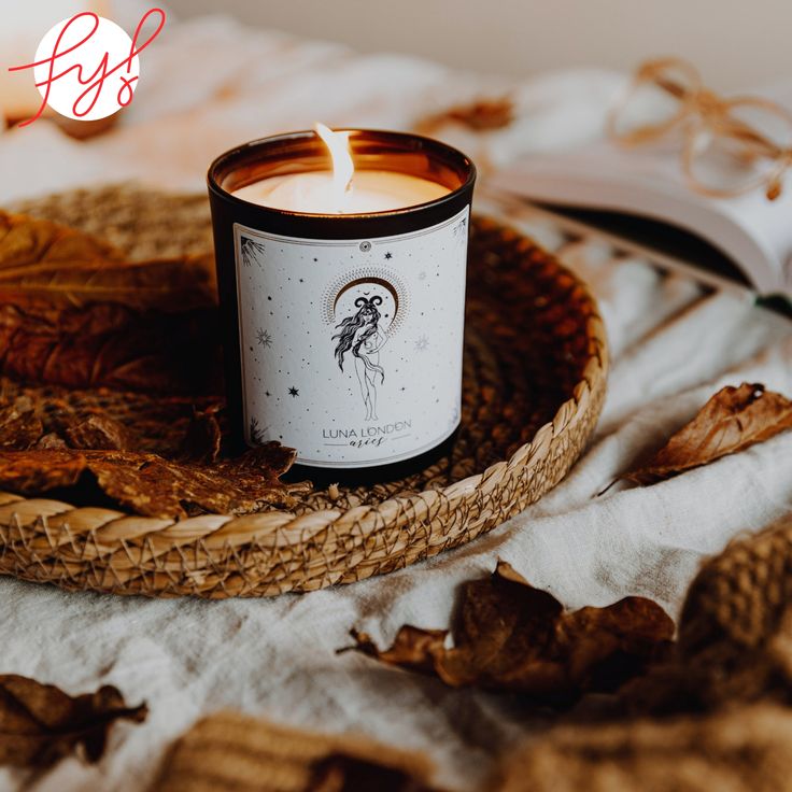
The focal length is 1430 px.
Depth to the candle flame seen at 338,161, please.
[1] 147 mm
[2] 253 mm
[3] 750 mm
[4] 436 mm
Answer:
4
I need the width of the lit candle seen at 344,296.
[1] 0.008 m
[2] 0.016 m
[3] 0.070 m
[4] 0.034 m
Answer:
3
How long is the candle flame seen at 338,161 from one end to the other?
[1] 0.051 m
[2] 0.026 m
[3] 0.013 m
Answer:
2
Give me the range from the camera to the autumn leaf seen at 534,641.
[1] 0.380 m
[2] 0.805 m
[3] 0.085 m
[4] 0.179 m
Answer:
1
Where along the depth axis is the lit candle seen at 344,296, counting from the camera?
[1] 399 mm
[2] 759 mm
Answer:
1
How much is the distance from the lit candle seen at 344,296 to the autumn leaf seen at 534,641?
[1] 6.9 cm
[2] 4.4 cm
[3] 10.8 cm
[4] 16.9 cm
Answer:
3
